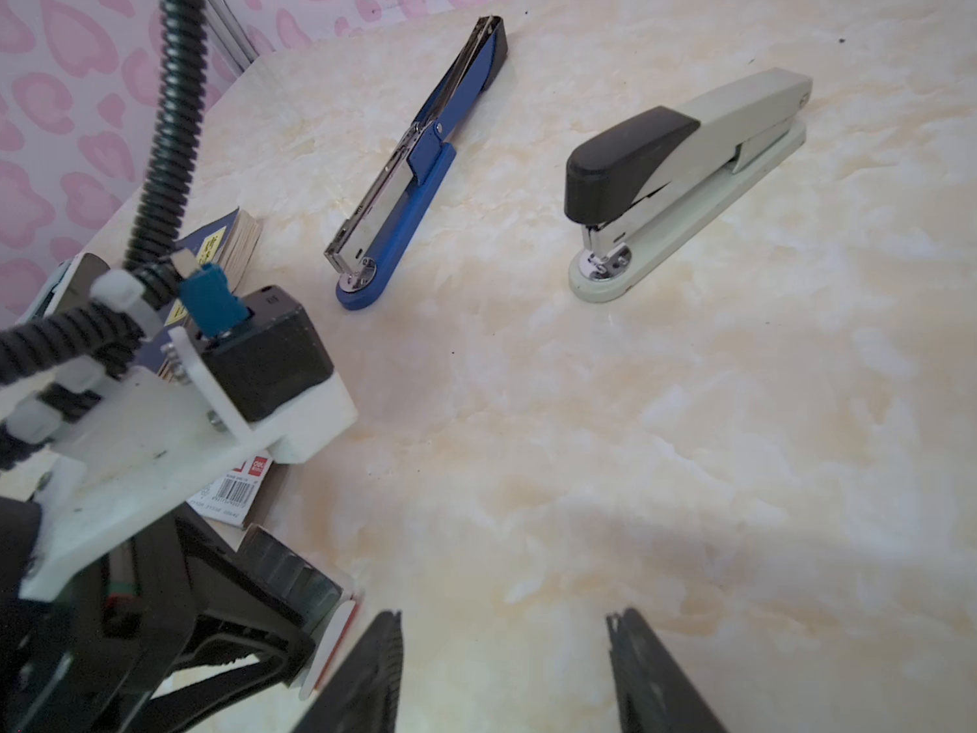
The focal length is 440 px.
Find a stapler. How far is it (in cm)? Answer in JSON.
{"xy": [656, 176], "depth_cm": 20.3}
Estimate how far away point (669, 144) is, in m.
0.195
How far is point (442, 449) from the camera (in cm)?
22.5
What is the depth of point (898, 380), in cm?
17.4
